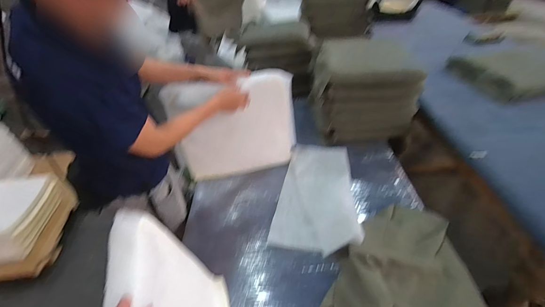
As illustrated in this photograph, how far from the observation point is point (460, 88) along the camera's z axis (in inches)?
58.74

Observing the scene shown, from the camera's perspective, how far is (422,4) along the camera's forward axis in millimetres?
2319

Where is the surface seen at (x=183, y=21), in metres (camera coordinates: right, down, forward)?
(-0.622, -0.926, 1.861)

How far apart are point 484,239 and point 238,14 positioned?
6.442 ft

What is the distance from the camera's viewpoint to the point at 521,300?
3.184ft

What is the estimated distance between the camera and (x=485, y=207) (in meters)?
1.298

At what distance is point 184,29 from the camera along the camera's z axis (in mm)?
1892

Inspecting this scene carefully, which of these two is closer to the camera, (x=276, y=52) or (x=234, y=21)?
(x=276, y=52)

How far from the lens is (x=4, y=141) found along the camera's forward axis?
195.8 centimetres

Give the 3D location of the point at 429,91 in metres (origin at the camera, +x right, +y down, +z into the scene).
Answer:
(1.009, -0.400, 1.701)

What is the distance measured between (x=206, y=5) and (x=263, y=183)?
1270 mm

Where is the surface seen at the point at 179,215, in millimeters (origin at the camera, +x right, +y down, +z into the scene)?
(-356, 237, 1016)

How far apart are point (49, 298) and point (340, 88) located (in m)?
1.896

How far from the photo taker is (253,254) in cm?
90.9

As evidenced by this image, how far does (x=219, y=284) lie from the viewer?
2.670 ft

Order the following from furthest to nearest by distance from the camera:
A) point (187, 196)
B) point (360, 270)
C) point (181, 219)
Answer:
point (187, 196) → point (181, 219) → point (360, 270)

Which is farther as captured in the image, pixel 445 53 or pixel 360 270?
pixel 445 53

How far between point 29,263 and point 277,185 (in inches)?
61.50

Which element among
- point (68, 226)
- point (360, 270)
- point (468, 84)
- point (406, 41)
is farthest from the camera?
point (406, 41)

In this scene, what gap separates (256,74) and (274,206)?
51.8 cm

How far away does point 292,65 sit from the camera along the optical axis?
58.96 inches

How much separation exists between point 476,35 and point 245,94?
6.207 feet

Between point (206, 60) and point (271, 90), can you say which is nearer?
point (271, 90)
